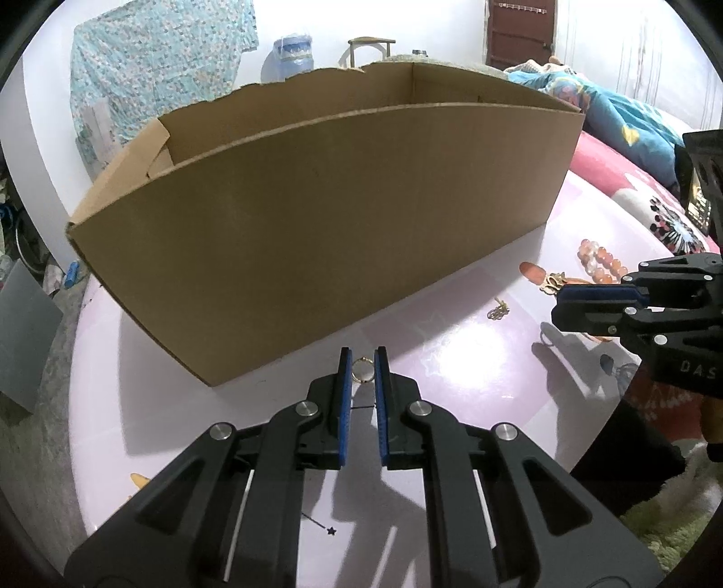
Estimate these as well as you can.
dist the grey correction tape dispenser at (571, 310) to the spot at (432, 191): not visible
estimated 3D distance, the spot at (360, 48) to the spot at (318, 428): 92 inches
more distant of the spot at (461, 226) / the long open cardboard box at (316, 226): the spot at (461, 226)
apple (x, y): not visible
